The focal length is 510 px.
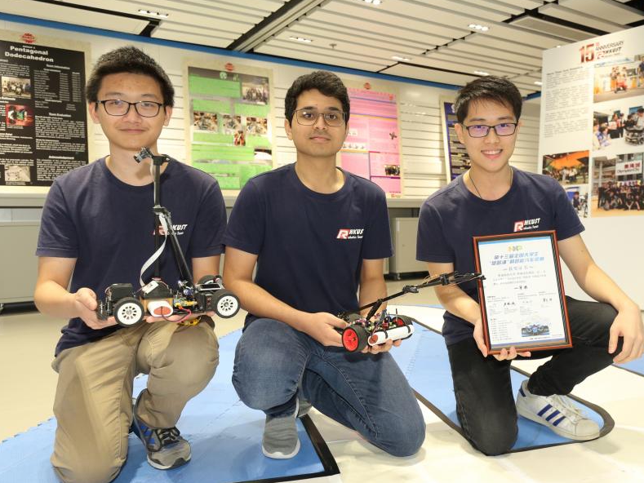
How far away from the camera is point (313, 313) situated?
1.85 meters

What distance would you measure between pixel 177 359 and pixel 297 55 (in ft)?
21.1

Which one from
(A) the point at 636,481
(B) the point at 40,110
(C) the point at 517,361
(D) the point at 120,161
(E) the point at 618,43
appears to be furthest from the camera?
(B) the point at 40,110

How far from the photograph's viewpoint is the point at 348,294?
2.05 metres

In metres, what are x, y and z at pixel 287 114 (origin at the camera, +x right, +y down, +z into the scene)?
(-0.14, -0.52, 2.07)

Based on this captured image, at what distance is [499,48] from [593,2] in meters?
1.51

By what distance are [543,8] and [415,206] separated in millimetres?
2912

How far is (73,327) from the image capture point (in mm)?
1833

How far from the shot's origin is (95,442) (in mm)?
1579

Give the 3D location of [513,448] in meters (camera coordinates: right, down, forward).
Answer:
(0.71, 0.76, 1.84)

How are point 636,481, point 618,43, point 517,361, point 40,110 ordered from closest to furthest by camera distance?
1. point 636,481
2. point 517,361
3. point 618,43
4. point 40,110

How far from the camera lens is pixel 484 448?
1.78 metres

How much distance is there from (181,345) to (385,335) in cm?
69

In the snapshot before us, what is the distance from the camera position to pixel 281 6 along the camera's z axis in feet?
18.6

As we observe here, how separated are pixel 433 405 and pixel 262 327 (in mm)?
968

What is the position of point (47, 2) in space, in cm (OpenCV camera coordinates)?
(-290, -253, 544)

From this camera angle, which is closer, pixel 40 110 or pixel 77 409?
pixel 77 409

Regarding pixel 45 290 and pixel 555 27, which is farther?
pixel 555 27

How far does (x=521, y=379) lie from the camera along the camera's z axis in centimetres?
260

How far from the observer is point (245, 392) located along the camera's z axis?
1751 millimetres

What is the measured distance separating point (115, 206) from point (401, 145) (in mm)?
7101

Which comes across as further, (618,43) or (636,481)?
(618,43)

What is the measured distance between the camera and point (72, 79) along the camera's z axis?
6.00 metres
